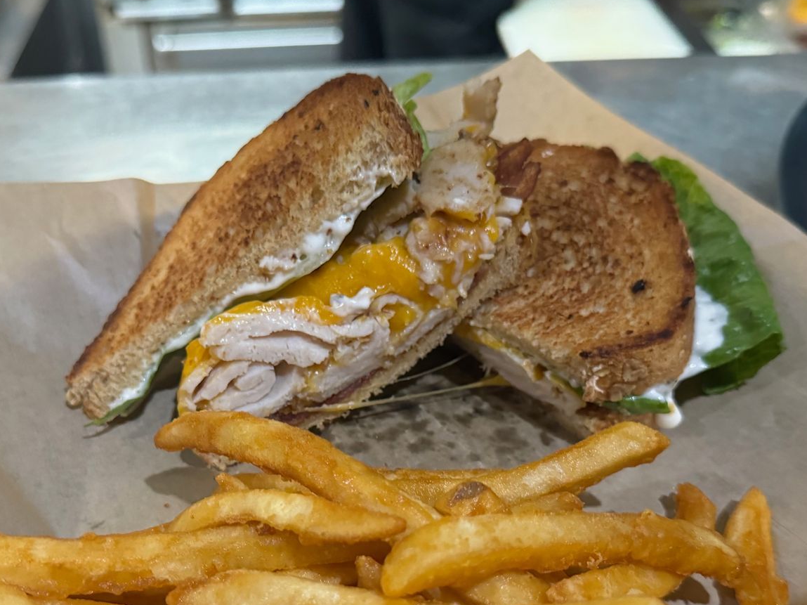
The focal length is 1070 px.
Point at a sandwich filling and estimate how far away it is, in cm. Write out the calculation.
Position in the image: (362, 287)
Endpoints: (182, 411), (494, 173)
Span in pixels = √((494 - 182)² + (411 - 173)²) = 392 px
True span ≈ 9.6 cm
Depth = focal length · true span / span in pixels = 1070 · 9.6 / 392 = 26.2 cm
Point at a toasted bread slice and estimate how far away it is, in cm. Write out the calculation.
Position in the image: (253, 227)
Endpoints: (67, 397), (393, 98)
Span in pixels = √((393 - 67)² + (397 - 98)²) = 442 px
True span ≈ 10.4 cm
Depth = focal length · true span / span in pixels = 1070 · 10.4 / 442 = 25.2 cm
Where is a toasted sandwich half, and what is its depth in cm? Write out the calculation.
Position in the image: (318, 261)
Endpoints: (71, 402), (496, 152)
Span in pixels = √((496 - 71)² + (402 - 152)²) = 493 px
True span ≈ 11.8 cm
Depth = focal length · true span / span in pixels = 1070 · 11.8 / 493 = 25.6 cm
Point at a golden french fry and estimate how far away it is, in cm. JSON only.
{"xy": [62, 554], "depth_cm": 18.2}
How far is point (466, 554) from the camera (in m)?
0.17
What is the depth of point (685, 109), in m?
0.37
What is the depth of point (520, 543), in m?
0.17
